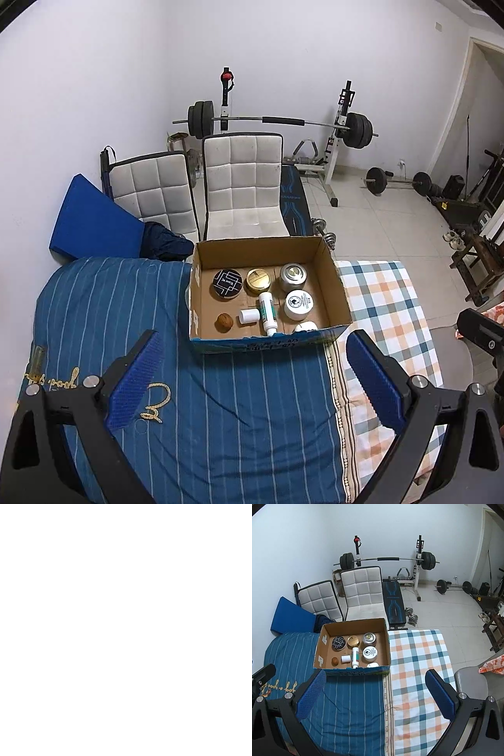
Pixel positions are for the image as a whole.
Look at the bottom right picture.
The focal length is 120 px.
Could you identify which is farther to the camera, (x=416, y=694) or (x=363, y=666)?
(x=363, y=666)

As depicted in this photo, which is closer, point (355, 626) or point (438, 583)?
point (355, 626)

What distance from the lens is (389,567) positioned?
1.942 metres

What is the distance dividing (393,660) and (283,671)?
0.641 metres

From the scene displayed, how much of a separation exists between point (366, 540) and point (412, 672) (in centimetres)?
196.2

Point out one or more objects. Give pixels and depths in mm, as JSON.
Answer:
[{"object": "checked sheet", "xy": [418, 662], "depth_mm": 541}, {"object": "barbell rack", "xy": [387, 559], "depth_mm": 1571}, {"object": "blue striped sheet", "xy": [347, 707], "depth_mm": 425}]

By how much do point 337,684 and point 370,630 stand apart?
0.327 metres

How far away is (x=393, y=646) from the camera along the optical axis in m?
0.605

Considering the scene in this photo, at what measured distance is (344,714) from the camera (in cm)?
40.3

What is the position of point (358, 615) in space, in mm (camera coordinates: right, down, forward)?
(-199, -153, 1199)

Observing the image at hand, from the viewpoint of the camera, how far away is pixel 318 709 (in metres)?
0.412

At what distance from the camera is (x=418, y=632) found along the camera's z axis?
64.7 centimetres

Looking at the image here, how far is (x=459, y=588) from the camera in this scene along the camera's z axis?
2.225m

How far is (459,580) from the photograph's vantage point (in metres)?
2.070

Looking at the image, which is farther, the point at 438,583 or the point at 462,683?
the point at 438,583

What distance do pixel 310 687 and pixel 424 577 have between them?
2538mm

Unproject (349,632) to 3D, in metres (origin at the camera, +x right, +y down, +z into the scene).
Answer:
(-0.155, 0.015, 0.641)

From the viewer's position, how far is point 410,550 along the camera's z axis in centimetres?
166.4
